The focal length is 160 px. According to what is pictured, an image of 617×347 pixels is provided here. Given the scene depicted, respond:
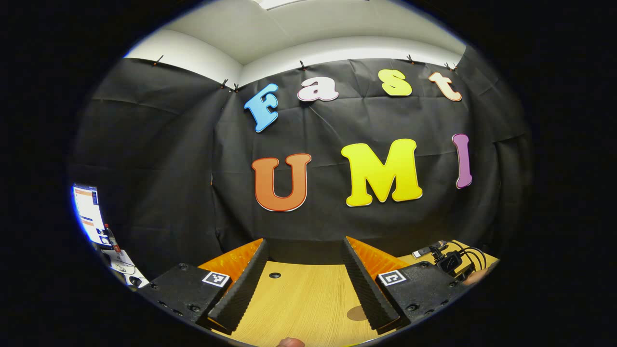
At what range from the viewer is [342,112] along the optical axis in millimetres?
692

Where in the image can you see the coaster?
(356, 313)

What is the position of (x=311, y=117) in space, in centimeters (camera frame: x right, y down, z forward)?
(2.4, -34.0, 73.4)

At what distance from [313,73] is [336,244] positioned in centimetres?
109.8

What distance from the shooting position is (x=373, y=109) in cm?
64.7

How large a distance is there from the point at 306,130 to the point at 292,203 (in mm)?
405

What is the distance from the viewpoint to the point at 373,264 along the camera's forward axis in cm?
8.5

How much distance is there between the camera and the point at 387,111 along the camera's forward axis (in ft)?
2.047

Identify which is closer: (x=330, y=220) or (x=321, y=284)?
(x=321, y=284)

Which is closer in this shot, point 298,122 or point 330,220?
point 330,220

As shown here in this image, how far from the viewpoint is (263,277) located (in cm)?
52.4

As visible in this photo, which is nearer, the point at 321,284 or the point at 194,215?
the point at 321,284

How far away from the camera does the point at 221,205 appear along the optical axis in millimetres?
718

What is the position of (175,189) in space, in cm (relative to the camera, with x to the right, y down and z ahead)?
(-60.2, 7.0, 51.5)

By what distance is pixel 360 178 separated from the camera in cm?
62.1

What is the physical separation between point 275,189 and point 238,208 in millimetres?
227

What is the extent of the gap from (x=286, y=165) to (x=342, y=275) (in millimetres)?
634

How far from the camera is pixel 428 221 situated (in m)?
0.511
